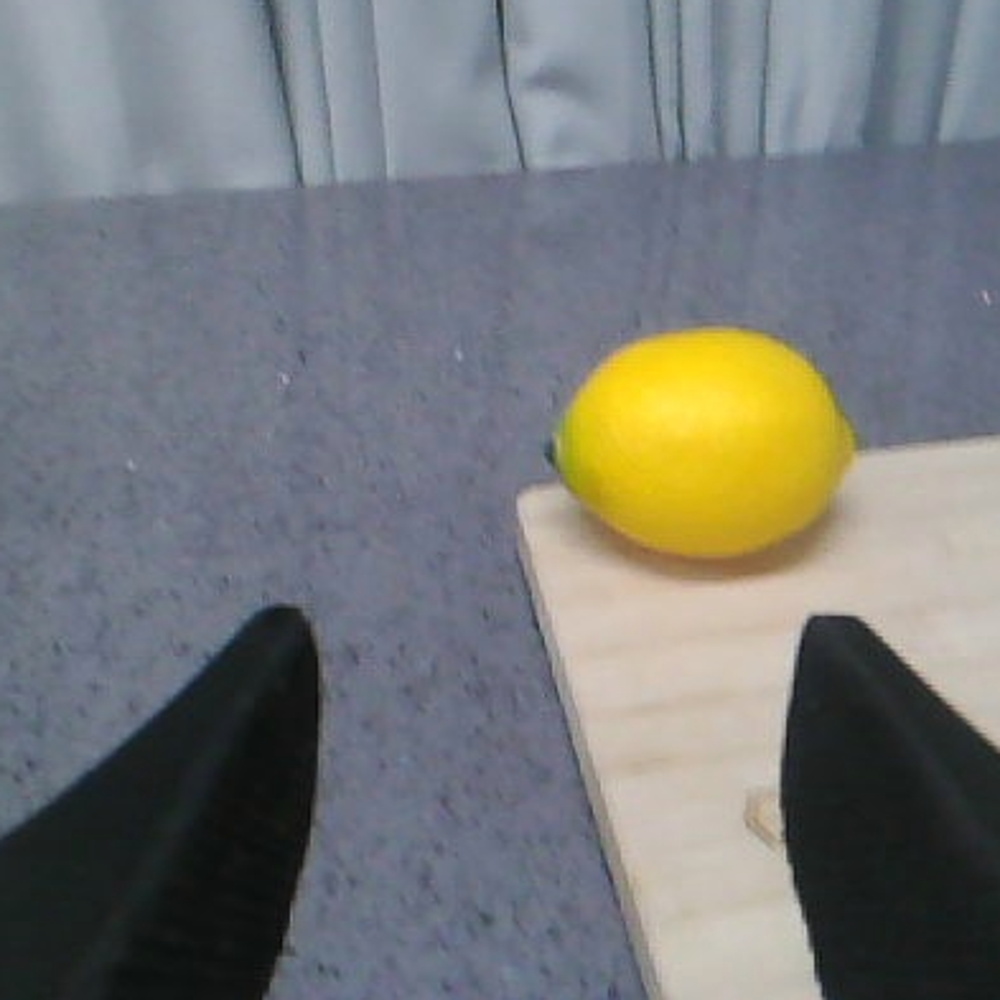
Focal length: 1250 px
What's the grasp width for the lemon at [703, 441]?
Answer:
I'd estimate 7.8 cm.
I want to know how far the lemon at [703, 441] is from the camera.
Answer:
35.3 cm from the camera.
